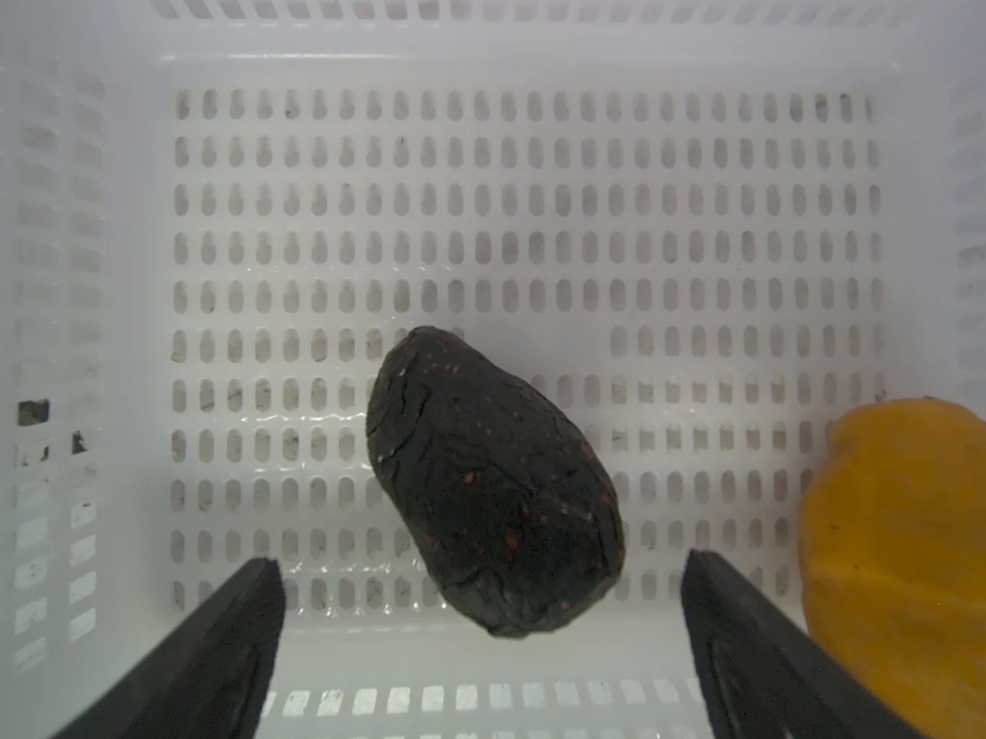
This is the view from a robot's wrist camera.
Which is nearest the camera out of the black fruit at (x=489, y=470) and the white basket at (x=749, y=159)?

The black fruit, I think.

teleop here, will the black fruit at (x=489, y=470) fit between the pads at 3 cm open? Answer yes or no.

No.

